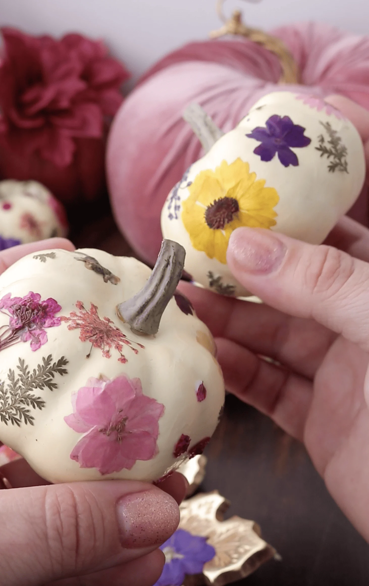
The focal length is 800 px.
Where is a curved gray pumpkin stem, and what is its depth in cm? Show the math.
Position in the image: (155, 292)
Endpoints: (133, 330), (180, 245)
Apparent size = √((180 − 133)² + (330 − 245)²) = 97 px
Actual size ≈ 2.8 cm
Distance = focal length × actual size ÷ apparent size = 800 × 2.8 ÷ 97 = 23.1 cm
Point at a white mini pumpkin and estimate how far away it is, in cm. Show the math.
Position in the image: (265, 181)
Endpoints: (177, 241), (351, 123)
Apparent size = √((351 − 177)² + (241 − 123)²) = 210 px
Actual size ≈ 6.6 cm
Distance = focal length × actual size ÷ apparent size = 800 × 6.6 ÷ 210 = 25.1 cm
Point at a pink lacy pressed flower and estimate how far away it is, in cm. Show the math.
Position in the image: (114, 424)
Endpoints: (105, 473), (123, 375)
Apparent size = √((123 − 105)² + (473 − 375)²) = 100 px
Actual size ≈ 2.6 cm
Distance = focal length × actual size ÷ apparent size = 800 × 2.6 ÷ 100 = 20.8 cm
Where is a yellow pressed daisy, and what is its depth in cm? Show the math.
Position in the image: (226, 206)
Endpoints: (190, 237), (263, 179)
Apparent size = √((263 − 190)² + (237 − 179)²) = 93 px
Actual size ≈ 2.9 cm
Distance = focal length × actual size ÷ apparent size = 800 × 2.9 ÷ 93 = 24.9 cm
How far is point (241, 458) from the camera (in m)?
0.34
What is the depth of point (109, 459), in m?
0.21
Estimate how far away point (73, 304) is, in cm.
22.1
